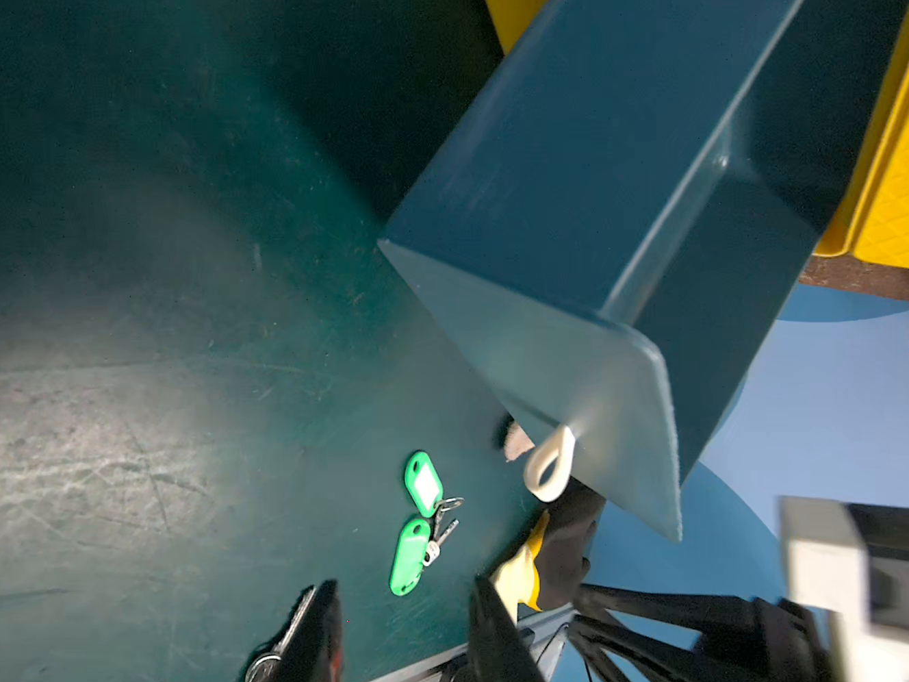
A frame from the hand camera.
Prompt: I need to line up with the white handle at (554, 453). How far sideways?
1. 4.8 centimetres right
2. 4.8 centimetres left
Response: 1. 4.8 centimetres right

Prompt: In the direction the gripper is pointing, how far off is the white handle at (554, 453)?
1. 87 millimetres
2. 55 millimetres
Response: 2. 55 millimetres

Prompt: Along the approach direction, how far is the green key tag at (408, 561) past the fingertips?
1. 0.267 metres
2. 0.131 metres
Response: 2. 0.131 metres

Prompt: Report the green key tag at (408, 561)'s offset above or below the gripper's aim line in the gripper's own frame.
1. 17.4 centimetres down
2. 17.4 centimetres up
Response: 1. 17.4 centimetres down

